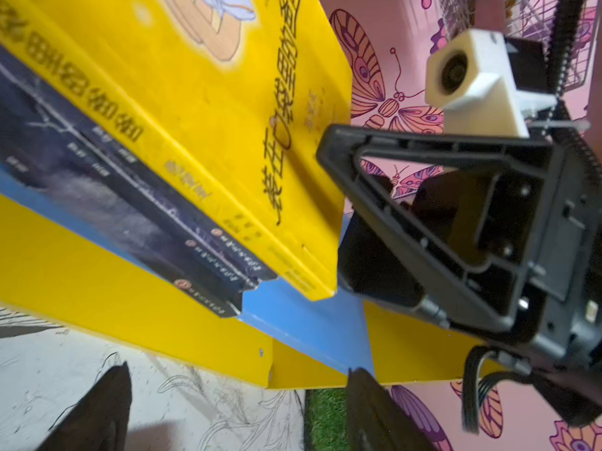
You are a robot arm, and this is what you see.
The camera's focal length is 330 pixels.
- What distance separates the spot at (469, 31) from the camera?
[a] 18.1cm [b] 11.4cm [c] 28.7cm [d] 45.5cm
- a
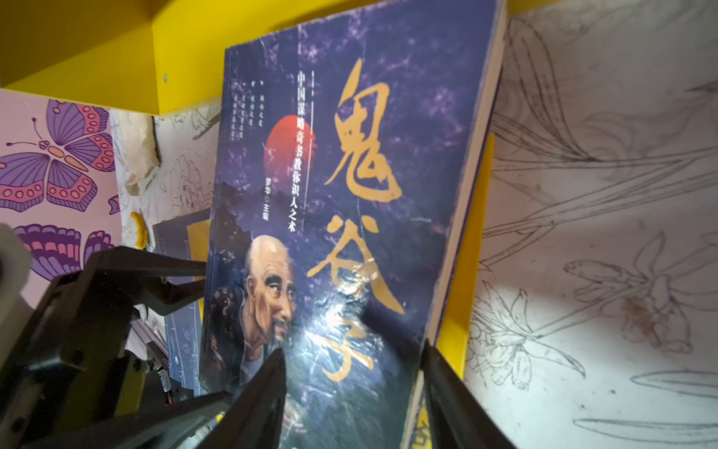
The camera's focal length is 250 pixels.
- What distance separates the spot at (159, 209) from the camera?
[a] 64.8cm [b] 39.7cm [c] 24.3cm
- b
